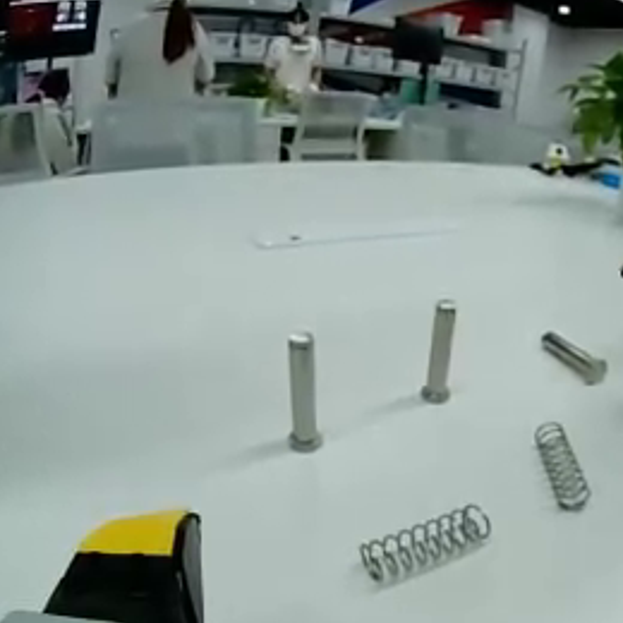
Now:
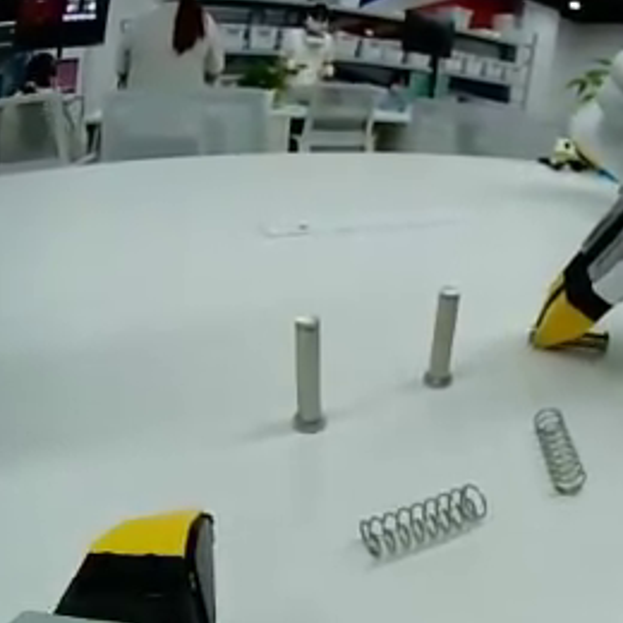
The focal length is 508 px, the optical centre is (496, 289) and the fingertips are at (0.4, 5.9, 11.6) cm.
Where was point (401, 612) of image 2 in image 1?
out of view
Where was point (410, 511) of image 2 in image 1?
[412, 533]
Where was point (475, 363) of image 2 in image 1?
[473, 377]
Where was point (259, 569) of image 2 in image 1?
[258, 592]
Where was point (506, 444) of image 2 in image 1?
[507, 460]
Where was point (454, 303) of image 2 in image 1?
[450, 316]
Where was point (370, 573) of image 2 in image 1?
[371, 597]
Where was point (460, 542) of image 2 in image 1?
[463, 563]
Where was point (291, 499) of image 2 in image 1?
[288, 523]
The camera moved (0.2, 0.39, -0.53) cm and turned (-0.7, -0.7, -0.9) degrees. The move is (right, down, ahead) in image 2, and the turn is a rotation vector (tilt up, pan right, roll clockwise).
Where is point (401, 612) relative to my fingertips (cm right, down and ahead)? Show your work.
Match in image 1: out of view, so can't triangulate
Depth ≈ 15.0 cm
Right of the camera ≈ -3.3 cm
Down from the camera ≈ 11.3 cm
Offset = (right, down, depth) − fingertips = (-3.3, 11.3, 15.0) − (0.4, 5.9, 11.6) = (-3.7, 5.4, 3.4) cm
Between the fingers? no
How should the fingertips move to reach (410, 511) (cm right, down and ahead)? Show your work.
Match in image 1: (412, 533)
Lens distortion: too large to triangulate
Depth ≈ 18.5 cm
Right of the camera ≈ -3.4 cm
Down from the camera ≈ 8.8 cm
Offset = (right, down, depth) − fingertips = (-3.4, 8.8, 18.5) − (0.4, 5.9, 11.6) = (-3.8, 2.9, 6.9) cm
Between the fingers? no
